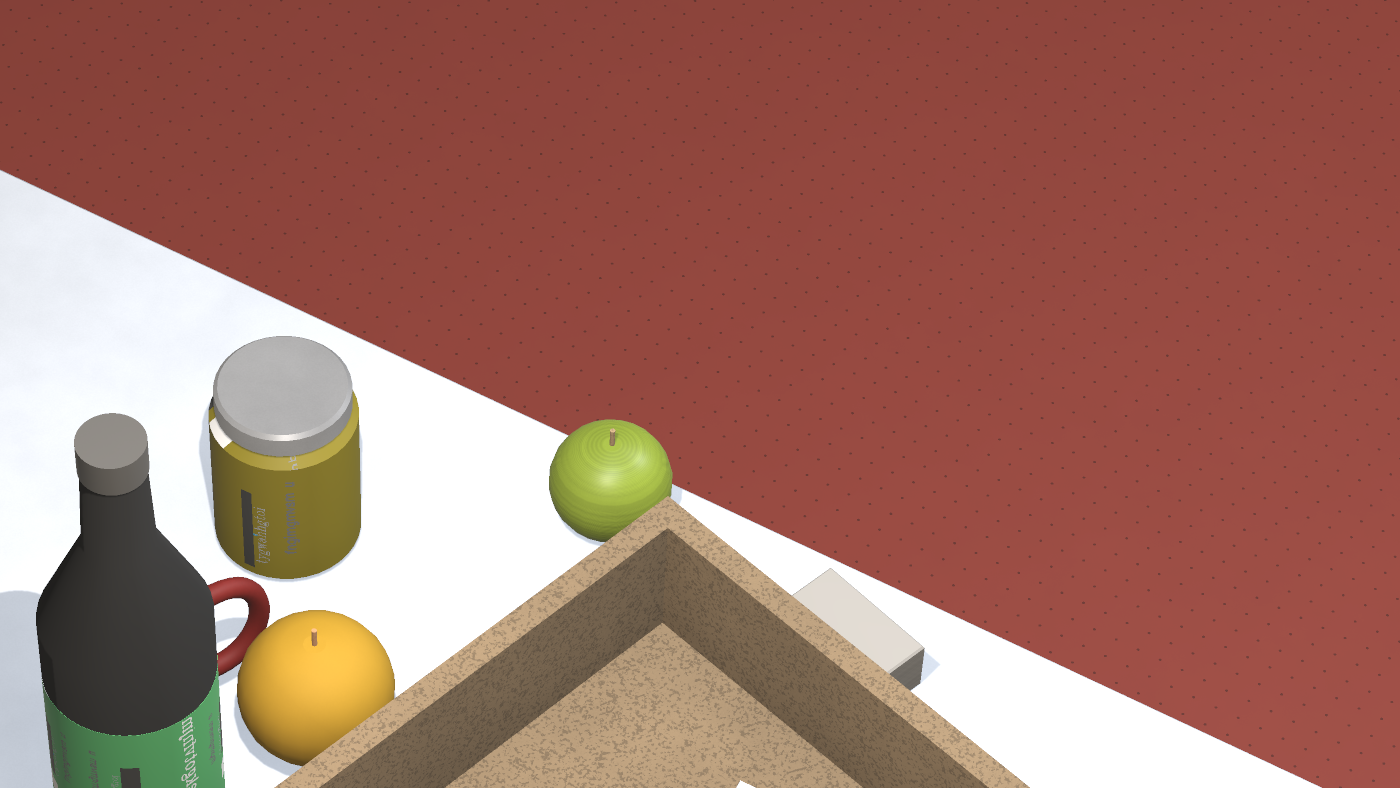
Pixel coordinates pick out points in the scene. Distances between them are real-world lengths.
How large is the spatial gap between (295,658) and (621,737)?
16.4 centimetres

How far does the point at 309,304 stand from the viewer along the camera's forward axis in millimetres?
3188

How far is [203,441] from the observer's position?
2.324 meters

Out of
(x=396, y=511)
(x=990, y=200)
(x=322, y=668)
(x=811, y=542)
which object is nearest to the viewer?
(x=322, y=668)

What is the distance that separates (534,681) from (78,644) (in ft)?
0.912

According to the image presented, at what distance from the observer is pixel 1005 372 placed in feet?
10.411

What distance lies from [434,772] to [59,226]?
0.409 meters

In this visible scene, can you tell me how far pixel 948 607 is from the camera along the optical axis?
304.0 centimetres

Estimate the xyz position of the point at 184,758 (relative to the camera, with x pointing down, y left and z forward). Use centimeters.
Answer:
(15.8, 22.4, 204.8)

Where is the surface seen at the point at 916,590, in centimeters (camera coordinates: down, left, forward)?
(12.7, -14.0, 304.8)

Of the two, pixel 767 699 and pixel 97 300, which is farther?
pixel 97 300

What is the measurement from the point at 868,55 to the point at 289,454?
4.060ft

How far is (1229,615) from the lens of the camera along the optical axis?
304.5 cm

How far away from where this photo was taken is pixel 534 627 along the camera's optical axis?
7.095 ft

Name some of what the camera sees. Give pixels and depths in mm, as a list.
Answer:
- bottle (127, 635): 1983 mm

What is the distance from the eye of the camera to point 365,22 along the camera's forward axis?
132.47 inches

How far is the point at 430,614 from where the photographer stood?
226.0 cm
